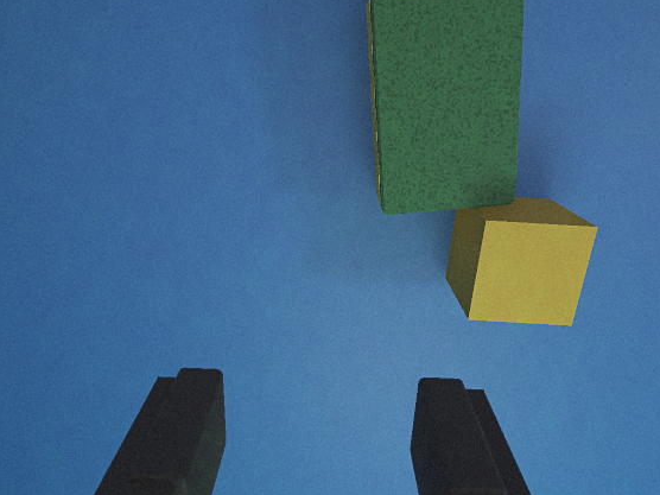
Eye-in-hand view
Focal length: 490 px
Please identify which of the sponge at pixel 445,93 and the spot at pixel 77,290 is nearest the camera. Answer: That's the sponge at pixel 445,93.
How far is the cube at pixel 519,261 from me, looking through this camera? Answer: The cube at pixel 519,261 sits about 224 millimetres away.
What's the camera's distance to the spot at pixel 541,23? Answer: Somewhere near 236 millimetres.
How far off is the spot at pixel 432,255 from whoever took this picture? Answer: Maybe 276 millimetres.
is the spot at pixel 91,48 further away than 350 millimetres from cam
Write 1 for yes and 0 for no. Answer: 0
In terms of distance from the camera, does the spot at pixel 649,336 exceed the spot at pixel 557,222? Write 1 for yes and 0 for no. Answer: 1
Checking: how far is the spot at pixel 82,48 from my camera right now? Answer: About 239 millimetres.
